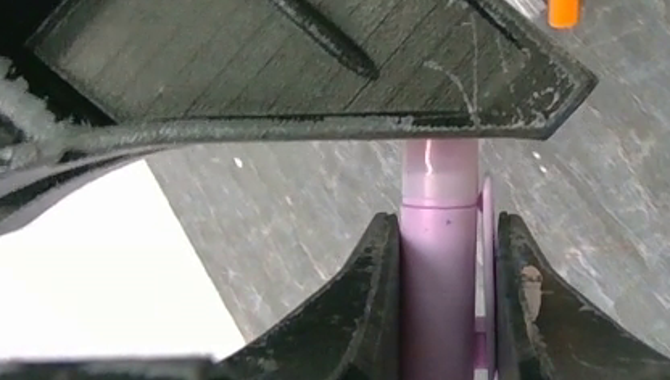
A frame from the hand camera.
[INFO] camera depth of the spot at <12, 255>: 613 mm
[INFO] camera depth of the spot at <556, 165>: 312 mm
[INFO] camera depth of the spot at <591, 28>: 267 mm
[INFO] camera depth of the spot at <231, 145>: 529 mm
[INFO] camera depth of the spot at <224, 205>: 577 mm
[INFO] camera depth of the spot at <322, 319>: 92 mm
